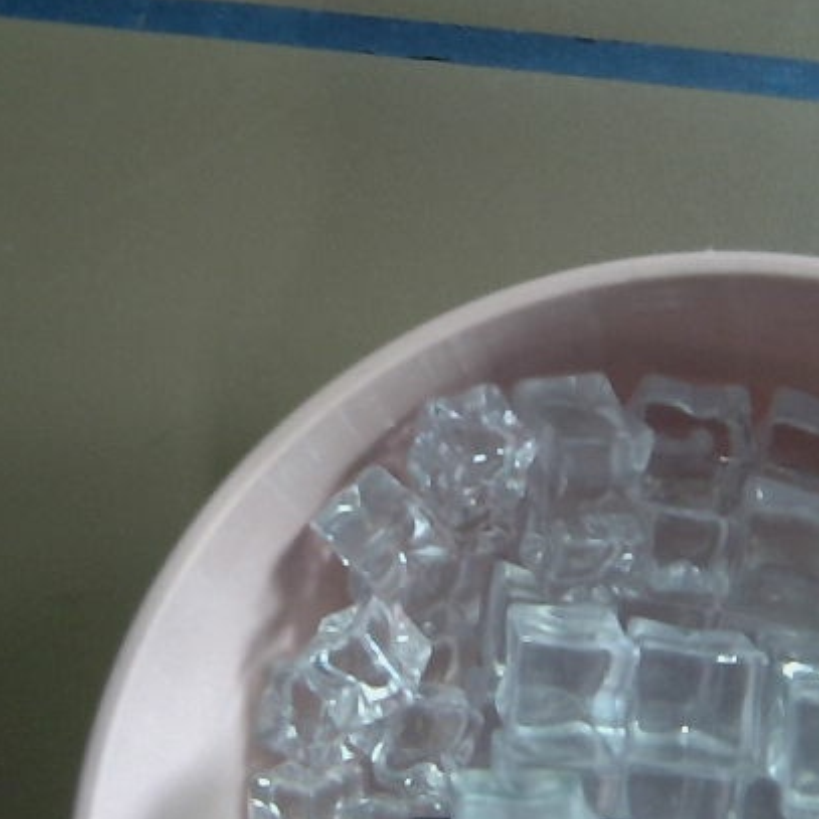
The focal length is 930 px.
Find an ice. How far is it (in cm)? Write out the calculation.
Pixel: (530, 815)
Edge pixels: (453, 814), (594, 814)
Span in the image = 594 − 453 = 141 px
Physical span ≈ 2.3 cm
Depth = focal length × physical span ÷ span in the image = 930 × 2.3 ÷ 141 = 15.2 cm
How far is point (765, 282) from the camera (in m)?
0.14
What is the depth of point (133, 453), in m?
0.24
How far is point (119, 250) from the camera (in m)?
0.24
